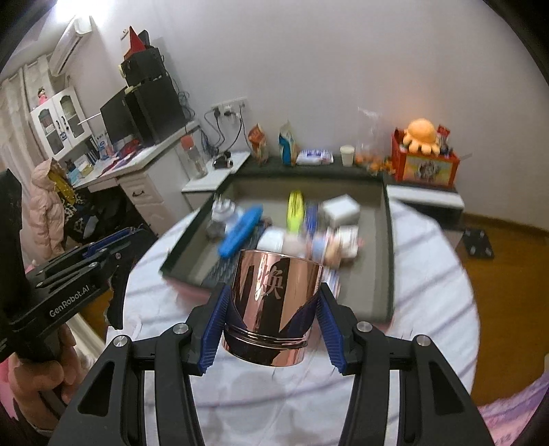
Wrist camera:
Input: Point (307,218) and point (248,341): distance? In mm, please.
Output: 244mm
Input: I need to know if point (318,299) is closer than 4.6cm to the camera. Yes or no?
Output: no
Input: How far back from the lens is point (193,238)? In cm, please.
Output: 31.3cm
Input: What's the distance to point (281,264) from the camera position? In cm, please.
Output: 9.4cm
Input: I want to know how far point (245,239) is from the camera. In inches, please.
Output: 12.2in
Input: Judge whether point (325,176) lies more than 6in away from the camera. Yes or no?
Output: yes
